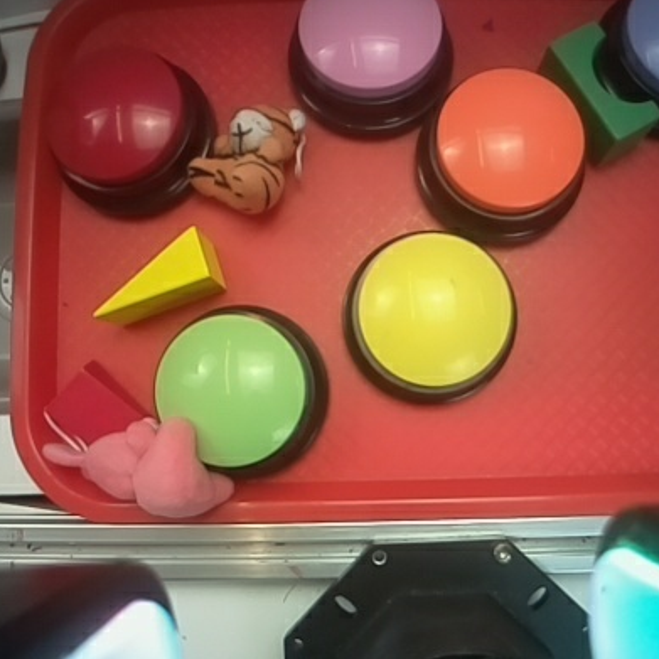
Operator: Perspective aside, which is larger in reality, the red block at column 88, row 401 or the pale green button at column 233, row 383?
(a) the red block
(b) the pale green button
Robot: b
Operator: To reach the pink plush at column 152, row 466, which vertical direction in the picture must the green block at column 589, row 86 travel?
(a) down
(b) up
Robot: a
Operator: On the screen, to get to the green block at column 589, row 86, which vertical direction does the yellow wedge at column 166, row 277 need to take?
(a) down
(b) up
Robot: b
